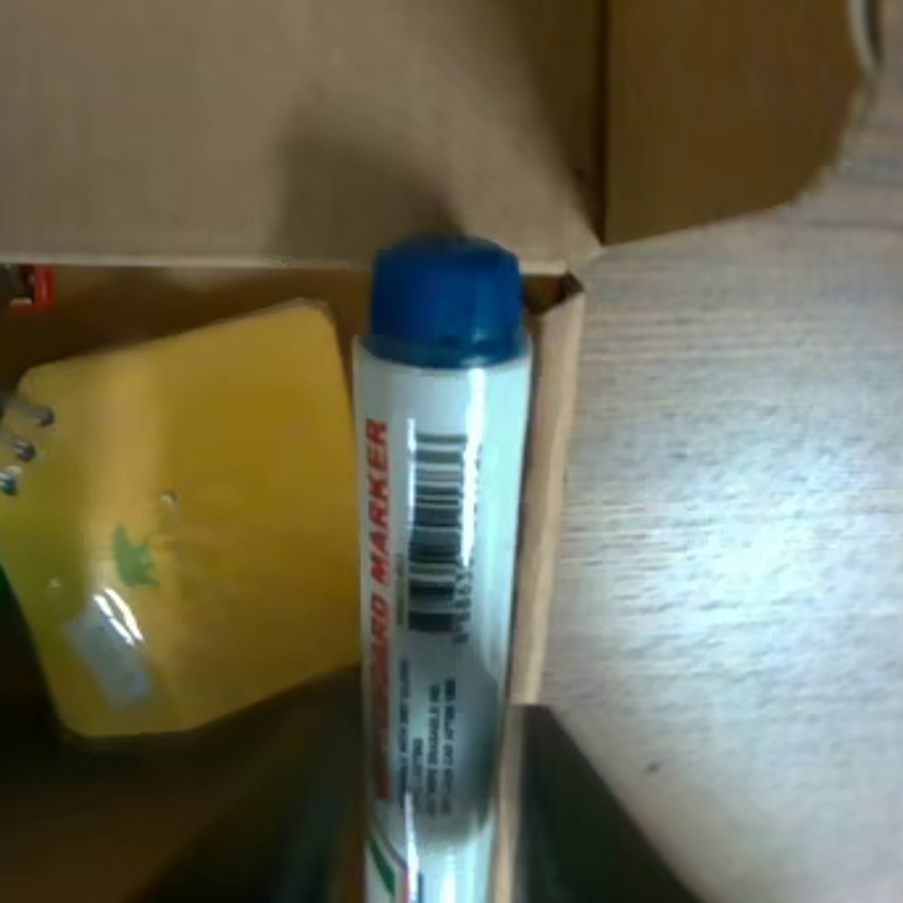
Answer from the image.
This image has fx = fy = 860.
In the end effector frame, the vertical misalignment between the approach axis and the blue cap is forty-seven millimetres up.
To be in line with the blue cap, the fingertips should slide three millimetres to the right.
